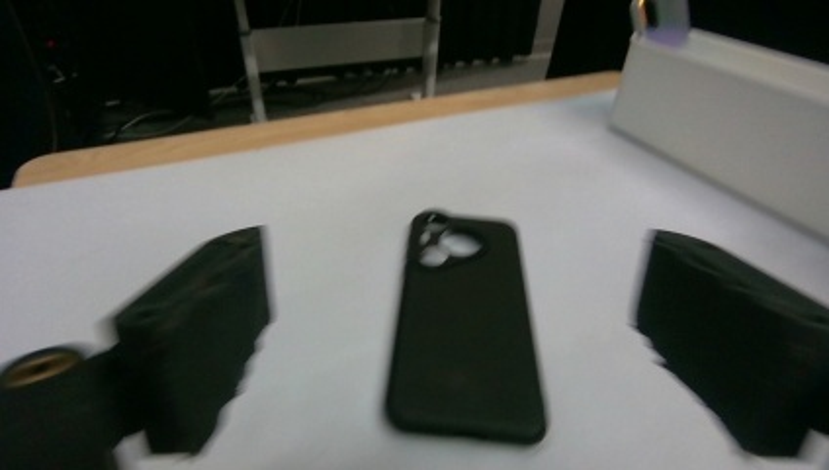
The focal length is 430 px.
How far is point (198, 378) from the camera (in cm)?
6.5
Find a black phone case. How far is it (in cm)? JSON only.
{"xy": [464, 326], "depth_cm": 23.6}
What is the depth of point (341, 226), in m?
0.31
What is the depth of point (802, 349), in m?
0.06
